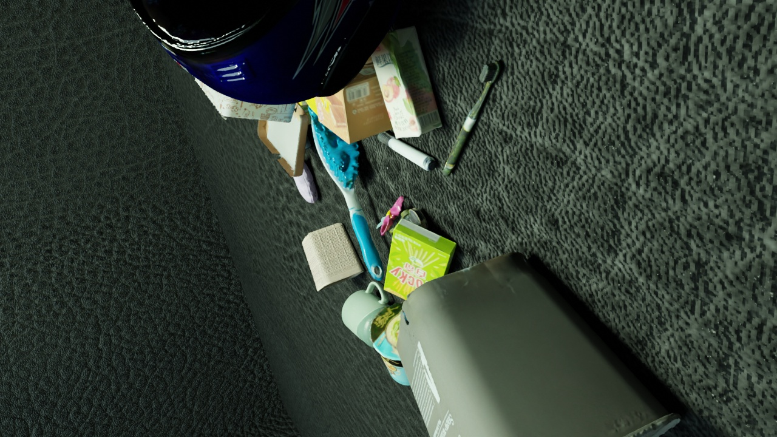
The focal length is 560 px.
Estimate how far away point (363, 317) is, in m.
1.01
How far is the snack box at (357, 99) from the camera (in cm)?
72.7
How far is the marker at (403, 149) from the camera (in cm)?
75.3
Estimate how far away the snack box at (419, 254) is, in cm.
80.3
